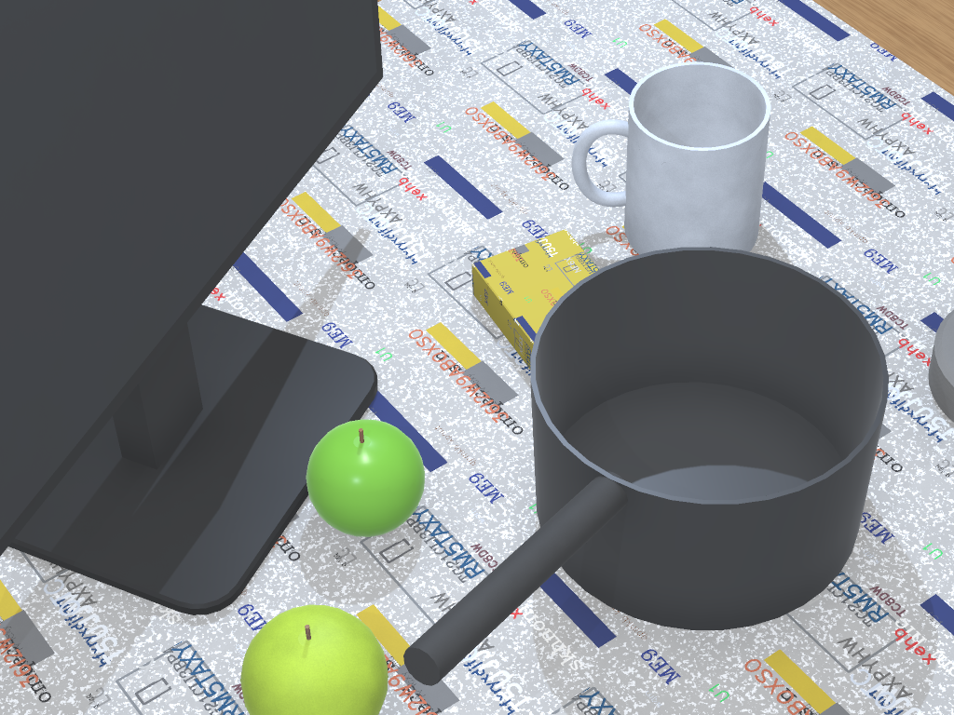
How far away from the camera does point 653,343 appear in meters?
1.231

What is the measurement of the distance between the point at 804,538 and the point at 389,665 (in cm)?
24.2

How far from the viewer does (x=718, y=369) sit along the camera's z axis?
1247 millimetres

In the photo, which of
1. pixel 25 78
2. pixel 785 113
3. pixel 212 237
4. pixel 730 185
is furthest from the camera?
pixel 785 113

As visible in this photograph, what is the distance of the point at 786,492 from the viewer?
1048mm

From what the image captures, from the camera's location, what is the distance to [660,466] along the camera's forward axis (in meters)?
1.210

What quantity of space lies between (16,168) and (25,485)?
187 mm

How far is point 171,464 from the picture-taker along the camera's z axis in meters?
1.214

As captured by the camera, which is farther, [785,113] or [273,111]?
[785,113]

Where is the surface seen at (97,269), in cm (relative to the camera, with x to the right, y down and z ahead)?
(-20.1, -4.7, 105.4)

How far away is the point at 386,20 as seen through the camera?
154.1cm

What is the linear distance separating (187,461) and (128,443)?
0.038 meters

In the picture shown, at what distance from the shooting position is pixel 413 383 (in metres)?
1.270

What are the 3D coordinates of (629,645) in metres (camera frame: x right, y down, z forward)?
(0.086, 0.163, 1.123)

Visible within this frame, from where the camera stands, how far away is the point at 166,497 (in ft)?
3.921

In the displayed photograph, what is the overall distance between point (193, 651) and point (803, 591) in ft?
1.142

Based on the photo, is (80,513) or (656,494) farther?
(80,513)
